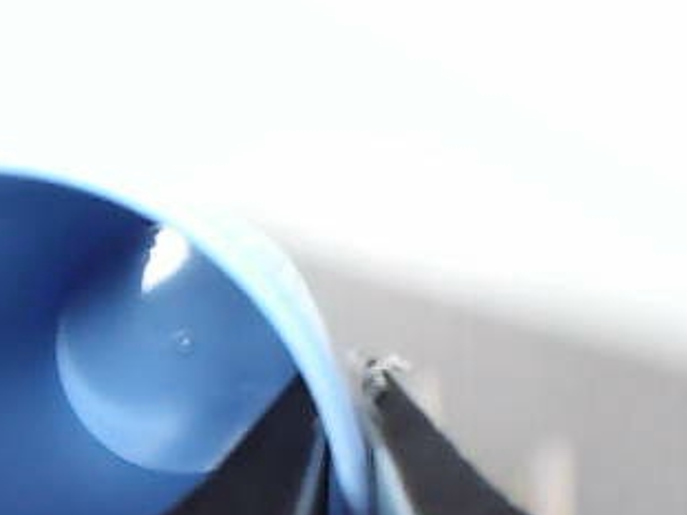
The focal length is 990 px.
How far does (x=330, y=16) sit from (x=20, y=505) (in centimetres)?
52.8

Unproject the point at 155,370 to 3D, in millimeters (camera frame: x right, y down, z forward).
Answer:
(-38, 23, 206)

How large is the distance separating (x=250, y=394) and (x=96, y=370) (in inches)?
1.25

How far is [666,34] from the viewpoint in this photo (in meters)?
0.595

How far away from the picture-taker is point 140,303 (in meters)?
0.205

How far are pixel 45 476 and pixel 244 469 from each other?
0.323 feet

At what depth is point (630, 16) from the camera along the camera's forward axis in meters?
0.598

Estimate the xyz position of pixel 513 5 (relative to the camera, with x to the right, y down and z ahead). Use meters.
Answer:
(0.107, -0.159, 0.619)

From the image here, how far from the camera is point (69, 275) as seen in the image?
195 mm

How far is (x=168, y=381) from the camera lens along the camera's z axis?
0.206 metres

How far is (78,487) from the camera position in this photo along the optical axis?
0.625 feet

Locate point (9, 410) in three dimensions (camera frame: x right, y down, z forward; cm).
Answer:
(-6.1, 2.8, 18.6)

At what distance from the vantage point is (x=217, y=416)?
20.6cm

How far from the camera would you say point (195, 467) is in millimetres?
205

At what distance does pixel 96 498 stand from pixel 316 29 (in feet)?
1.700

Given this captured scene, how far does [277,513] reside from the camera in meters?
0.092
